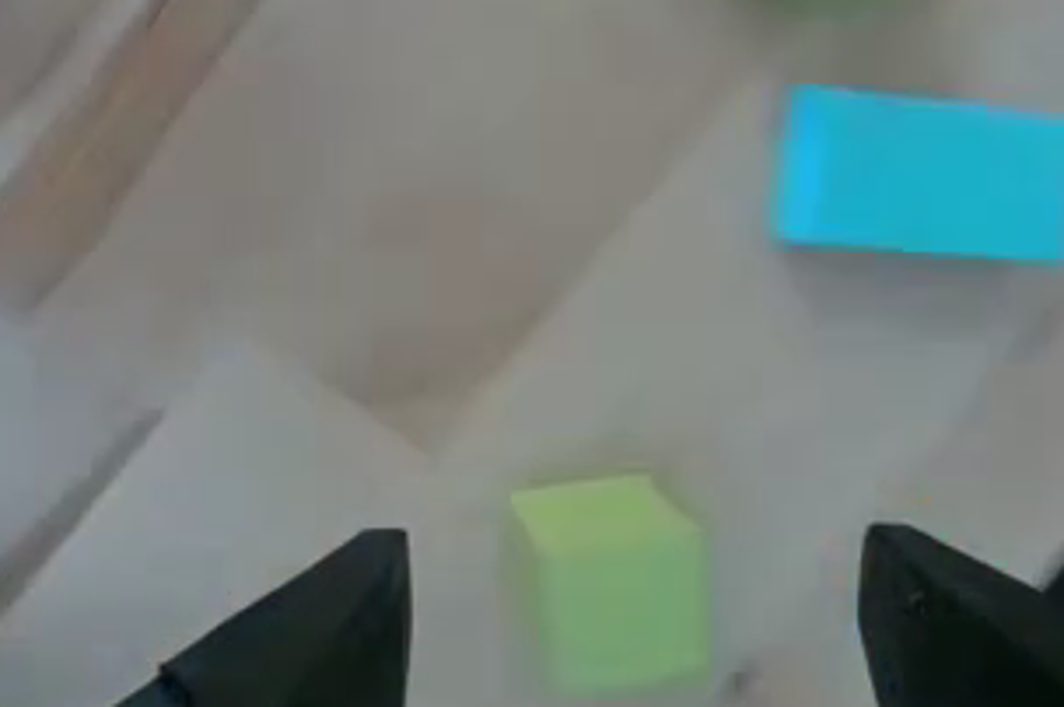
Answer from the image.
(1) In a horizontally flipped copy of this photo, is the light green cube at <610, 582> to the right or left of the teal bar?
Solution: right
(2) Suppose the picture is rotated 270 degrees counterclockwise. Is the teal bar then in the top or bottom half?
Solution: bottom
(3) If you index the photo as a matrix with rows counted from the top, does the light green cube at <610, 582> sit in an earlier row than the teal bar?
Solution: no
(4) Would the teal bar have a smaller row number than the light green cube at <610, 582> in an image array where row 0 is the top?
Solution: yes
